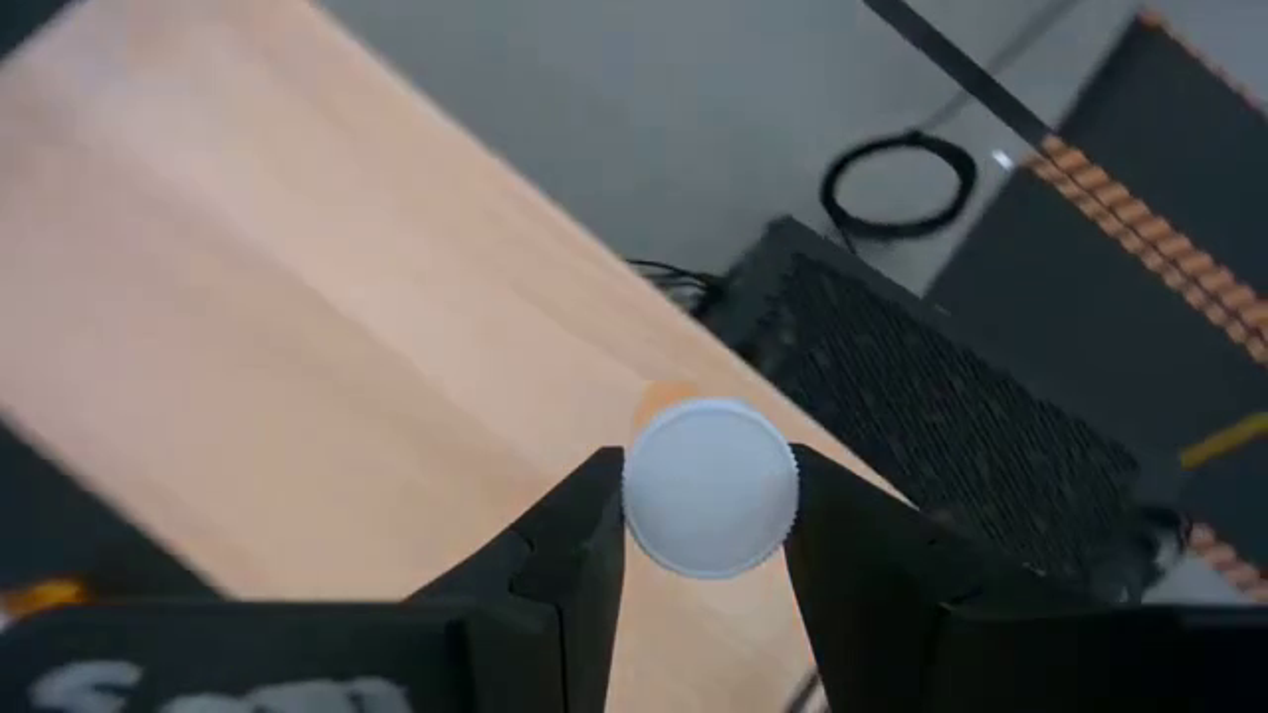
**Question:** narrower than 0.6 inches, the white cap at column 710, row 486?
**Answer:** No

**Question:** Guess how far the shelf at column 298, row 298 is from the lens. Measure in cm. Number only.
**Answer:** 25.1

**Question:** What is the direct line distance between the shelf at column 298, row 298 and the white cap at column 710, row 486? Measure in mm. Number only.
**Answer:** 219

